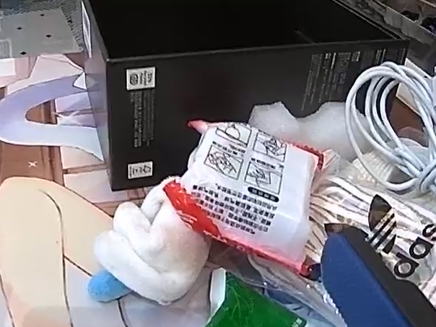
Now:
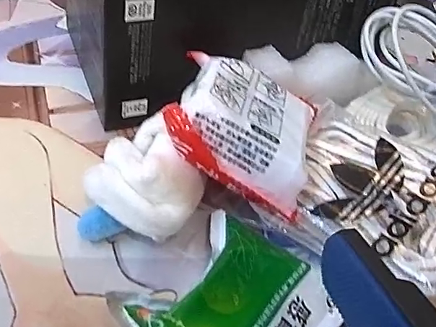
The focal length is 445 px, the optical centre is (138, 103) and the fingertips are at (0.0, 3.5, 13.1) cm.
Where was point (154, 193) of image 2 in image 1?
[160, 262]
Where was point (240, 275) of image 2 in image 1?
out of view
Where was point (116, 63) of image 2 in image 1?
[120, 128]
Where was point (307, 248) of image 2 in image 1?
[304, 304]
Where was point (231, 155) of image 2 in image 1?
[233, 220]
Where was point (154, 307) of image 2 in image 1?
out of view
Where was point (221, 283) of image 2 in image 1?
out of view
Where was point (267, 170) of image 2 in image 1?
[269, 228]
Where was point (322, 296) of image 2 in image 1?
out of view
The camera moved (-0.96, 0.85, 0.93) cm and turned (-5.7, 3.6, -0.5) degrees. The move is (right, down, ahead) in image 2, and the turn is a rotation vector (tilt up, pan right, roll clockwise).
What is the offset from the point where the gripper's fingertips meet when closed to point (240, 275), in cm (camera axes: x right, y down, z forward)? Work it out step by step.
Match in image 1: out of view, so can't triangulate
Estimated depth ≈ 13.6 cm
Right of the camera ≈ 3.4 cm
Down from the camera ≈ 5.7 cm
From the fingertips = (right, down, depth) - fingertips = (3.4, 5.7, 13.6) - (0.0, 3.5, 13.1) = (3.4, 2.2, 0.5) cm
Is that point where the fingertips would close? no
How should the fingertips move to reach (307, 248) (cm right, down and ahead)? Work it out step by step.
Match in image 1: (304, 304)
Lens distortion: too large to triangulate
Estimated depth ≈ 15.2 cm
Right of the camera ≈ 6.4 cm
Down from the camera ≈ 5.4 cm
From the fingertips = (right, down, depth) - fingertips = (6.4, 5.4, 15.2) - (0.0, 3.5, 13.1) = (6.4, 1.9, 2.1) cm
Is that point where the fingertips would close? no
